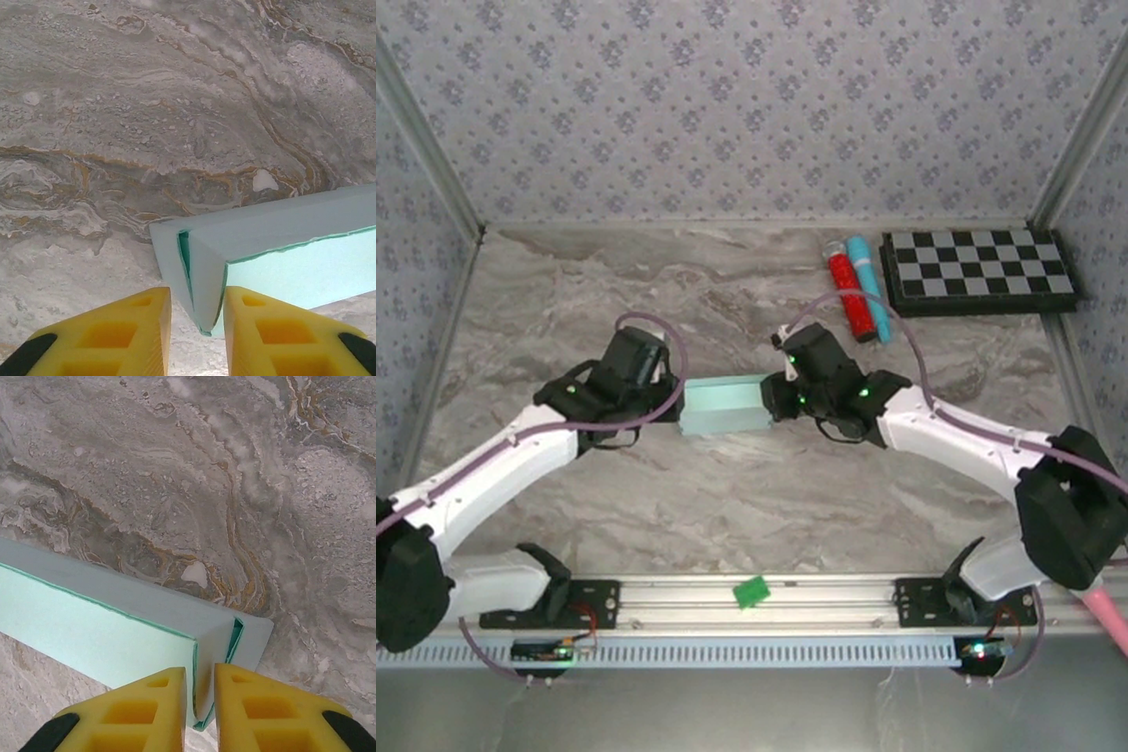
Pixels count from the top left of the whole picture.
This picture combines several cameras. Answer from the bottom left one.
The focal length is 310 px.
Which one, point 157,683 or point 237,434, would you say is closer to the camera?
point 157,683

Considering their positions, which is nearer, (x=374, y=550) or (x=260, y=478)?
(x=374, y=550)

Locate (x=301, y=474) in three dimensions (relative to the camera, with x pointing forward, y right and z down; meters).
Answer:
(0.221, 0.084, -0.066)

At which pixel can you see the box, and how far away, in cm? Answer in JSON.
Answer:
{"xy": [64, 619], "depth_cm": 12.7}

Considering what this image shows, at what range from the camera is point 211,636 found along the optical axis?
98 millimetres

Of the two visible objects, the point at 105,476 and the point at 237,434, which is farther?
the point at 105,476

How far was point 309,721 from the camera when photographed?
0.059m

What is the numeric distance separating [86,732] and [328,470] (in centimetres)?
22.2

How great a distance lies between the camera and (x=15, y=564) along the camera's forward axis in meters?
0.138

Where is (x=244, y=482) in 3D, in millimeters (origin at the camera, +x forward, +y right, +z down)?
(235, 44, -63)

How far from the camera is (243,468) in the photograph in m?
0.239

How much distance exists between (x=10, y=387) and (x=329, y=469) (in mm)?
375

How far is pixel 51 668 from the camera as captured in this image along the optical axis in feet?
0.824

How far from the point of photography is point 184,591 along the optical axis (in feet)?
0.752

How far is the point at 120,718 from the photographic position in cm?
7.2

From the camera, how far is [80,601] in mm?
122

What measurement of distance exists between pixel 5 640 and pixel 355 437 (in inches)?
13.02

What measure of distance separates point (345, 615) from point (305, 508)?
0.257 ft
